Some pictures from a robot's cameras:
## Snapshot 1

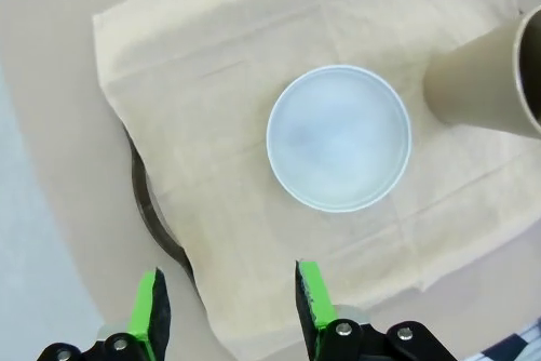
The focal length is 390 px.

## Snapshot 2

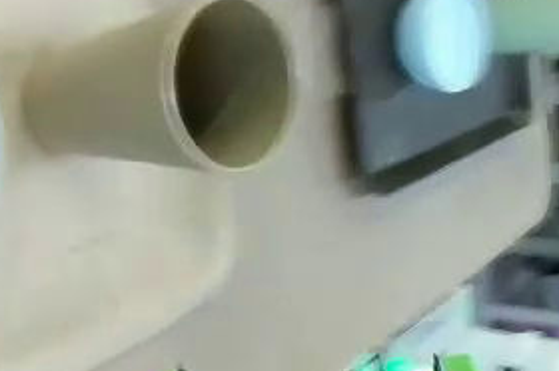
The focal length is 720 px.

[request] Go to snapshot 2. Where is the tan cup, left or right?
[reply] Left.
